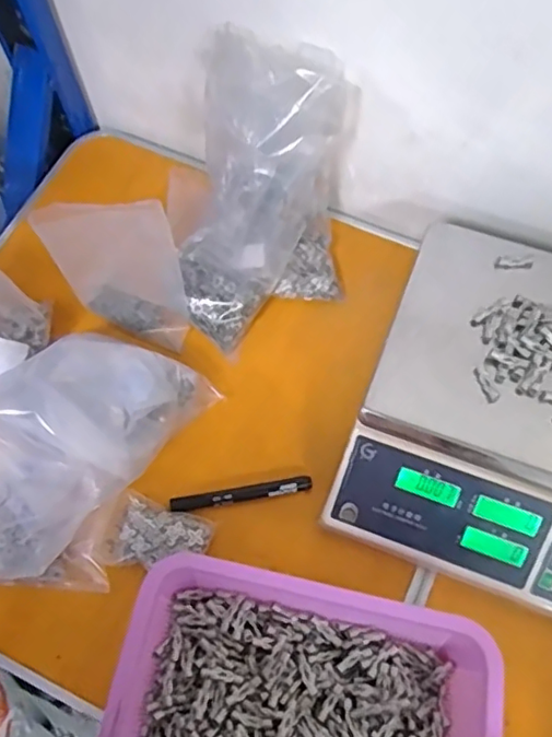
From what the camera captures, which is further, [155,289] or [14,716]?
[14,716]

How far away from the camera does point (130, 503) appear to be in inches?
24.59

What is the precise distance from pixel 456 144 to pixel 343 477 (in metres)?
0.330

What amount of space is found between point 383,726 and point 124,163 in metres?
0.660

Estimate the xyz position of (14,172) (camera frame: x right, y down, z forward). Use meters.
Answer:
(-0.338, -0.252, 0.836)

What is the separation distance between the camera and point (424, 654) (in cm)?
55.7

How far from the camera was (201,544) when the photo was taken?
2.004 ft

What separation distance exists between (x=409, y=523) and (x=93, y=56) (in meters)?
0.644

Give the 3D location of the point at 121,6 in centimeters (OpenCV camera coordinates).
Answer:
(-17.1, -39.9, 72.5)

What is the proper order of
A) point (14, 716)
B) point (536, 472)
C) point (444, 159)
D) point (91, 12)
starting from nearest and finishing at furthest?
point (536, 472) → point (444, 159) → point (91, 12) → point (14, 716)

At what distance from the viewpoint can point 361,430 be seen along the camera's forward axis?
0.590 metres

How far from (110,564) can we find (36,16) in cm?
59.3

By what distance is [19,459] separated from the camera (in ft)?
1.881

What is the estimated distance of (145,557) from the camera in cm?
59.9

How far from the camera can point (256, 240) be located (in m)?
0.701

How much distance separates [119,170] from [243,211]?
199 millimetres

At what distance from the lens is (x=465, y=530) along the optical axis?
22.86 inches

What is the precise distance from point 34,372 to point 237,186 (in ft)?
0.902

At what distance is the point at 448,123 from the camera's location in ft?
1.966

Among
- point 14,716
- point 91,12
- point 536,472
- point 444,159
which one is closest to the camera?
point 536,472

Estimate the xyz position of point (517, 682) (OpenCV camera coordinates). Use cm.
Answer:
(22.6, 29.5, 58.7)

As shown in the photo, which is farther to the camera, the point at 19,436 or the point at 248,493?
the point at 248,493

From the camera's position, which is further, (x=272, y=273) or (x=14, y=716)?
(x=14, y=716)
